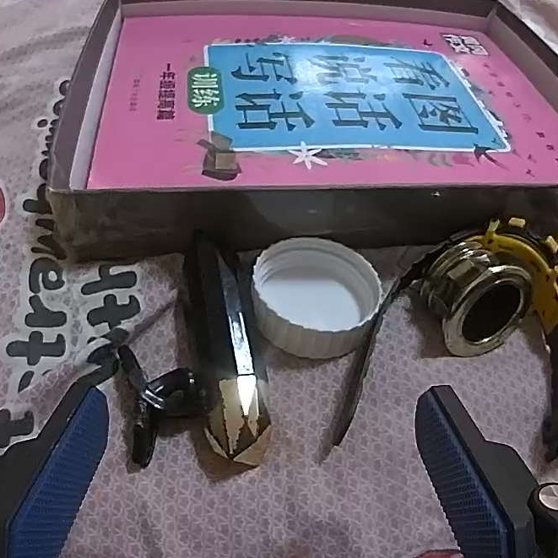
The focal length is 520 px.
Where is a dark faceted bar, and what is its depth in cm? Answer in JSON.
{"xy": [224, 351], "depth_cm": 17.5}
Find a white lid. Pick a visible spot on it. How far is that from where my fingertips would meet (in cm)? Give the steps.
Where the fingertips would meet: at (265, 391), depth ≈ 13.1 cm
White lid: at (316, 296), depth ≈ 20.3 cm
Forward = object depth − fingertip depth = 20.3 − 13.1 = 7.2 cm
Right of the fingertips ≈ 2.0 cm
Down from the fingertips ≈ -1.9 cm
Distance = √(forward² + right² + down²) = √(7.2² + 2.0² + (-1.9)²) = 7.7 cm
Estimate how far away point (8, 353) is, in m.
0.17
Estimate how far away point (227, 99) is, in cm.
28.1
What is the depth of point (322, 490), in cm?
16.1
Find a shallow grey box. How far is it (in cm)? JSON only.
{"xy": [343, 220], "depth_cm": 20.9}
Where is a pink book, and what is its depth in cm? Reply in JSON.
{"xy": [326, 106], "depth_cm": 28.0}
